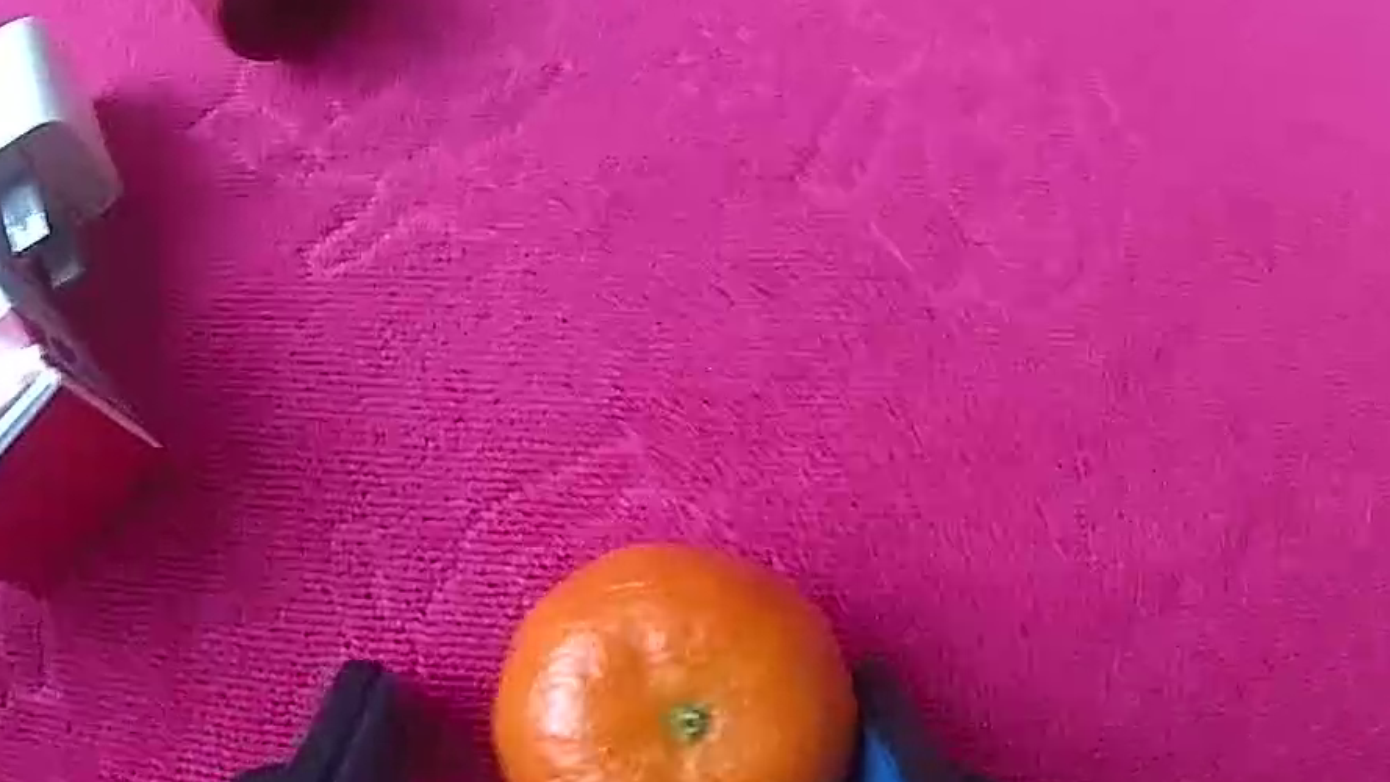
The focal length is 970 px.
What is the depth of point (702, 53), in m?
0.154
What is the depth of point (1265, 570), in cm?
12.8
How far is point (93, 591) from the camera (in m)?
0.127
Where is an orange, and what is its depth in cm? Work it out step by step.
Position in the image: (671, 709)
Edge pixels: (504, 665), (843, 779)
Size in pixels = √((843 − 504)² + (779 − 665)²) = 358 px
True size ≈ 3.8 cm
Distance = focal length × true size / size in pixels = 970 × 3.8 / 358 = 10.3 cm
